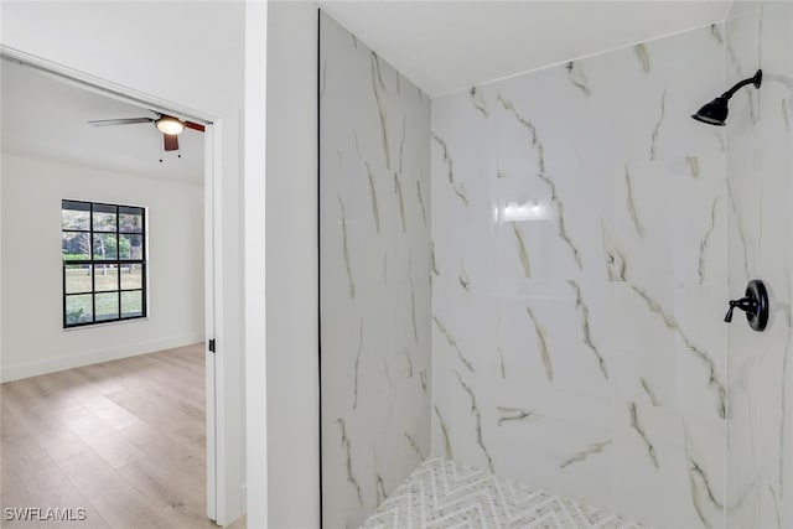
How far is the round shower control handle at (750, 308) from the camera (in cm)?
111.7
